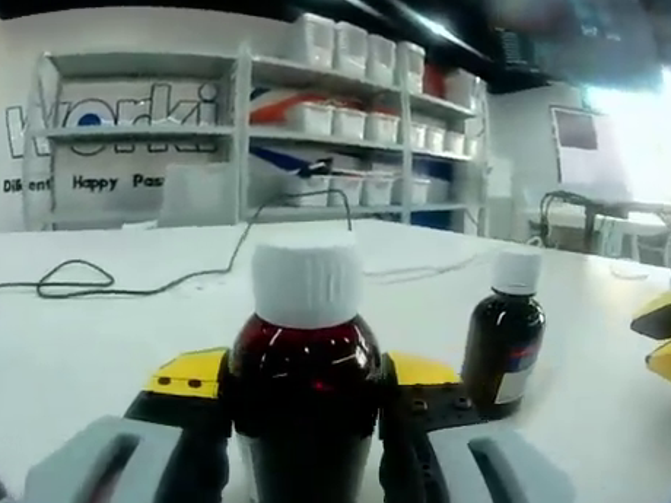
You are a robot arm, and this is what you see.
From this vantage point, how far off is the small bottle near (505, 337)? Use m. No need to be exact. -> 0.14 metres
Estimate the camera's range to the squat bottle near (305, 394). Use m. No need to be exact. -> 0.08 metres
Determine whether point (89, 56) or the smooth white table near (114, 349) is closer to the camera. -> the smooth white table near (114, 349)
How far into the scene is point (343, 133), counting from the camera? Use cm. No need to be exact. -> 228 centimetres
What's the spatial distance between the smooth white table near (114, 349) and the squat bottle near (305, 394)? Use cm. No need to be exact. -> 20 centimetres
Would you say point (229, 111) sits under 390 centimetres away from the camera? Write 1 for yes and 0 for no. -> 1
